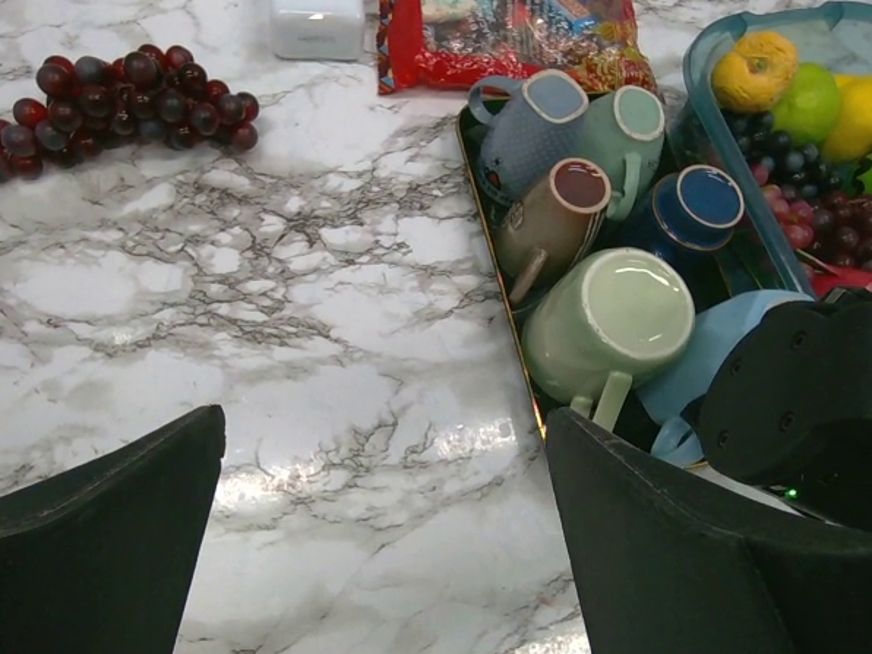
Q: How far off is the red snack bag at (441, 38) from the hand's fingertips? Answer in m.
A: ~0.415 m
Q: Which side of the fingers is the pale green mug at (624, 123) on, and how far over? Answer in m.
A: right by 0.167 m
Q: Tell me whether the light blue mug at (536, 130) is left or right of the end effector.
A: right
